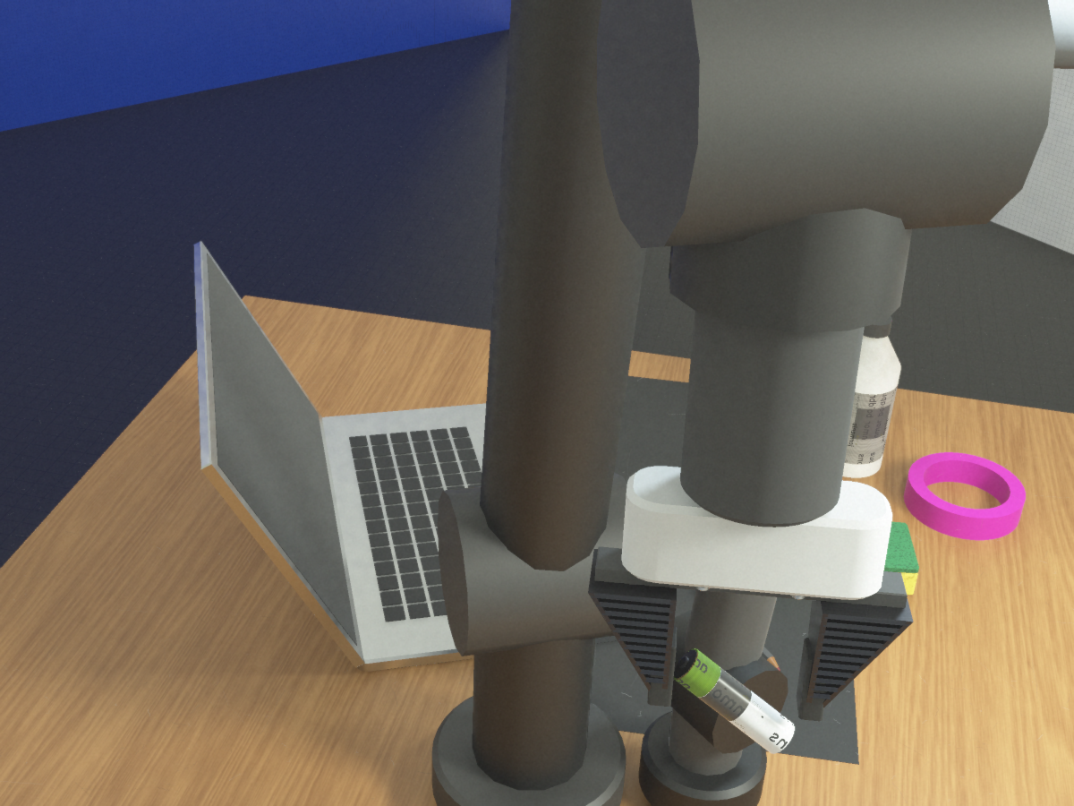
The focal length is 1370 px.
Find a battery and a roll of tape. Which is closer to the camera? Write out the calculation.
Battery: at (733, 701), depth: about 51.7 cm
Roll of tape: at (958, 516), depth: about 119.0 cm
Depths: 51.7 < 119.0
Closer to the camera: battery
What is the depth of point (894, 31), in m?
0.382
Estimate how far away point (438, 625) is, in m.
1.058
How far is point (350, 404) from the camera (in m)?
1.349
